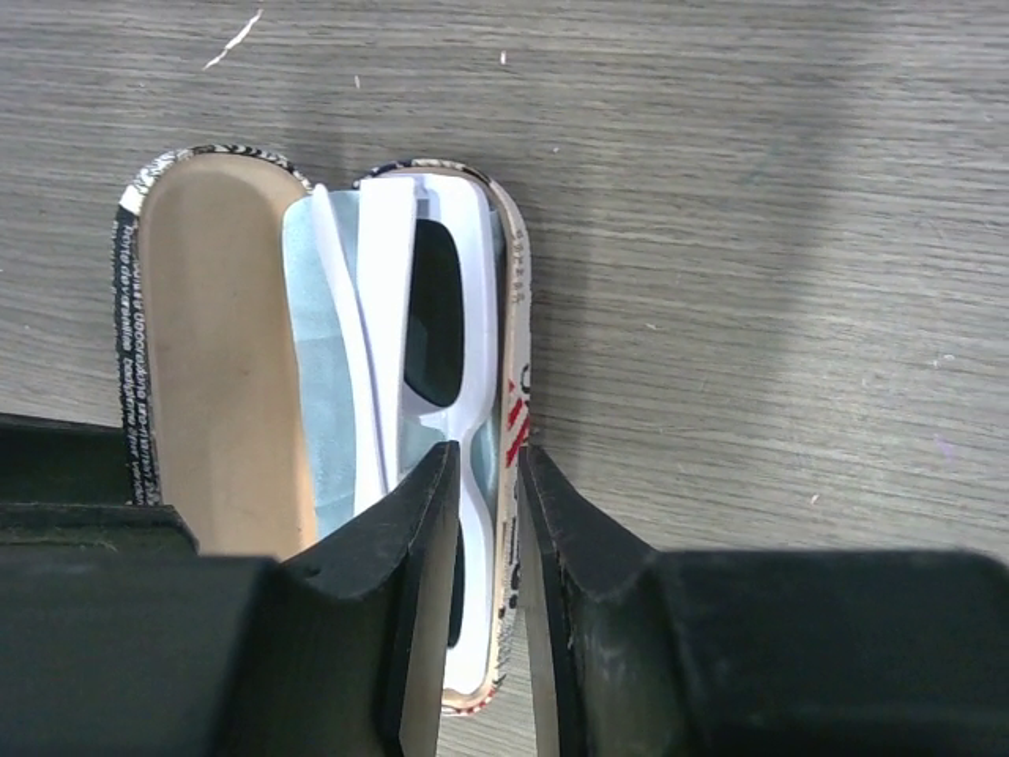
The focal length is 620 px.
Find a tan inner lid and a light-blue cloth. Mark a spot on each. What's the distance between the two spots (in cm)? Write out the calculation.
Tan inner lid: at (229, 437), depth: about 16.4 cm
Light-blue cloth: at (323, 371), depth: about 16.7 cm
Difference across the image: about 3.0 cm
Depth difference = 16.7 - 16.4 = 0.3 cm
Straight-line distance = sqrt(difference across the image^2 + depth difference^2) = sqrt(3.0^2 + 0.3^2) = 3.0 cm
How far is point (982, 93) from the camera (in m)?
0.14
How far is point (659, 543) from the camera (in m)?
0.19
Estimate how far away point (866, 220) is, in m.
0.15
